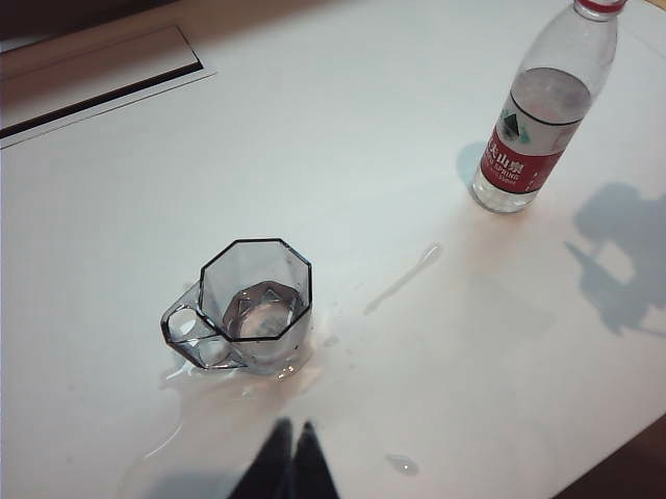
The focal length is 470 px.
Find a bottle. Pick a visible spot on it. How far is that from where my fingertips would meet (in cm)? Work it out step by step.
Where the fingertips would meet: at (295, 439), depth: about 9.5 cm
Bottle: at (565, 67), depth: about 34.1 cm
Ahead = object depth - fingertip depth = 34.1 - 9.5 = 24.6 cm
Right of the fingertips: about 17.0 cm
Down from the fingertips: about -17.0 cm
Total distance = sqrt(ahead^2 + right^2 + down^2) = sqrt(24.6^2 + 17.0^2 + (-17.0)^2) = 34.4 cm
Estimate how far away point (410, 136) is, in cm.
53.1
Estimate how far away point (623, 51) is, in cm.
61.0
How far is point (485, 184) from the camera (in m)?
0.46
